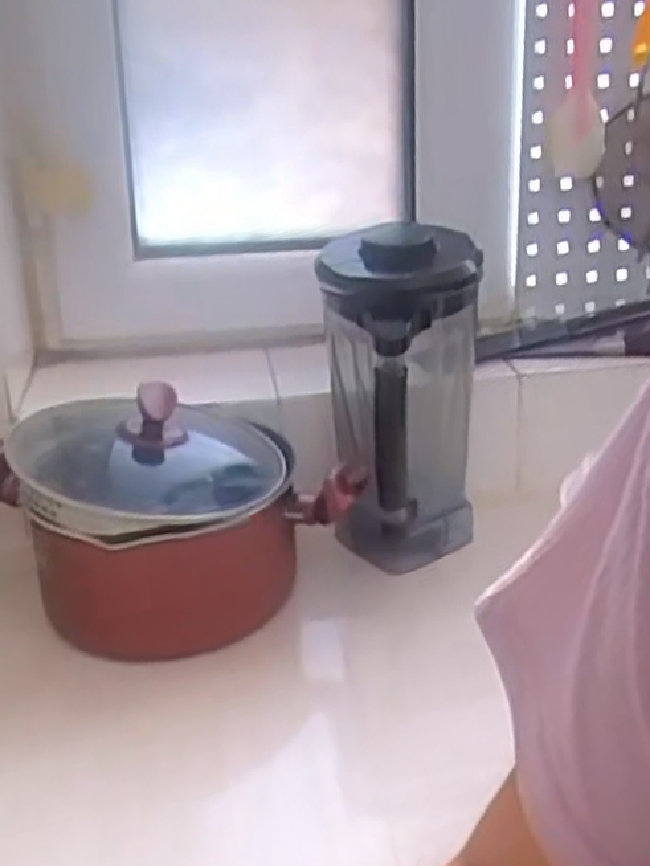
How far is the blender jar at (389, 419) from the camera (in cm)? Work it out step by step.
Edge pixels: (398, 223), (398, 573)
Real span ≈ 32.0 cm
Span in pixels = 573 − 223 = 350 px
Focal length ≈ 1040 px
Distance from the camera = focal length × real span ÷ span in pixels = 1040 × 32.0 ÷ 350 = 95.1 cm
